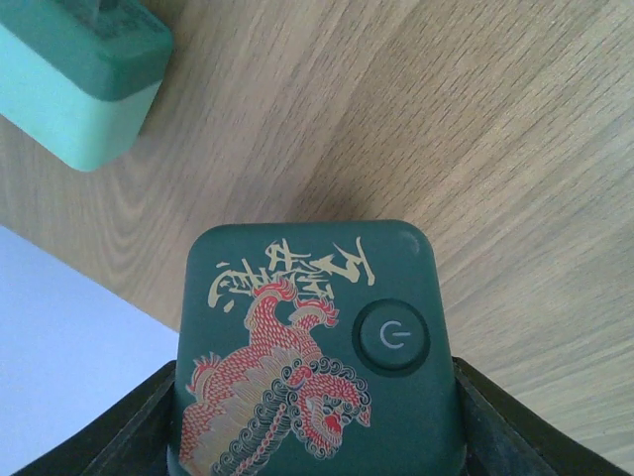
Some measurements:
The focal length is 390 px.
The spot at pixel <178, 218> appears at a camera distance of 6.0 inches.
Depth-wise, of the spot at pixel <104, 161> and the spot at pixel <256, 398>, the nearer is the spot at pixel <256, 398>.
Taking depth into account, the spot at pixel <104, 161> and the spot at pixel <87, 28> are 1.6 inches apart.
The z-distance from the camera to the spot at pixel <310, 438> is 2.8 inches.
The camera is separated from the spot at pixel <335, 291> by 3.2 inches.
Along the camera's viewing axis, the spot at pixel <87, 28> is 3.4 inches out.
